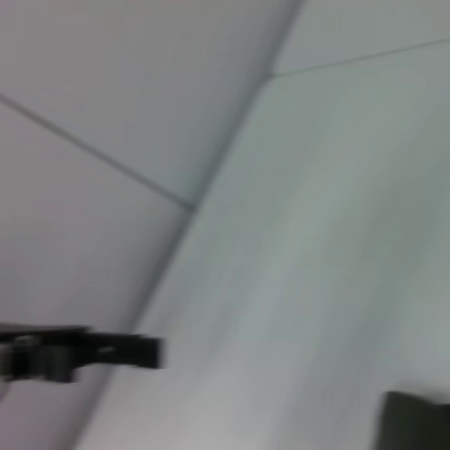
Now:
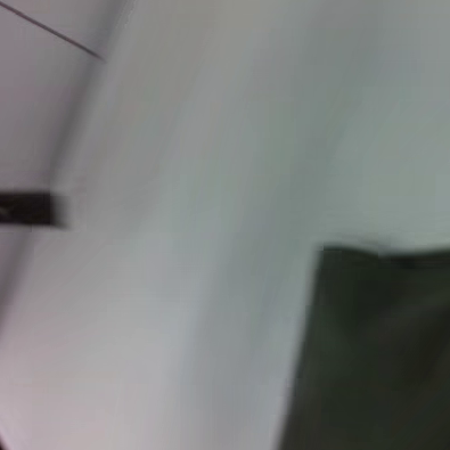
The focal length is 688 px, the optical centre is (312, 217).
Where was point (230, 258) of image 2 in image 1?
[270, 392]
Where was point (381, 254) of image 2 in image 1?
[413, 398]
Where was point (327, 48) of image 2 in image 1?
[369, 200]
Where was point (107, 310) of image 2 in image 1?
[149, 437]
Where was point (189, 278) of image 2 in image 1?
[230, 410]
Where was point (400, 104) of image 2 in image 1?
[434, 255]
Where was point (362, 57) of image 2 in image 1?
[400, 210]
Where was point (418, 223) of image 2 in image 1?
[449, 370]
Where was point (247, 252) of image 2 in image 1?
[287, 387]
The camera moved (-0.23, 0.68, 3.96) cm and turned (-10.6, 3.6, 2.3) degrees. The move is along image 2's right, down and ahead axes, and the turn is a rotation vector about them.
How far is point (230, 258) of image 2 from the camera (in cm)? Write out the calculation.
In image 1: (270, 392)
Lens distortion: small
Without the rotation = (270, 392) rotated by (10.6, -3.6, -2.3) degrees = (233, 264)
Shift in y = 264 - 258 = 6 px, too small to triangulate
Estimated depth ~ 51.6 cm
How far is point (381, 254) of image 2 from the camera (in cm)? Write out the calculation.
In image 1: (413, 398)
Lens distortion: small
Without the rotation = (413, 398) rotated by (10.6, -3.6, -2.3) degrees = (371, 263)
Shift in x = 371 - 381 = -10 px
Pixels from centre = 371 - 312 = 59 px
Depth = (focal length * move right - pixels from centre * move ahead) / shift = (688 * (-0.23) - 59 * 3.96) / (-10) = (-158.24 - 233.64) / (-10) = -391.88 / (-10) = 39.2 cm
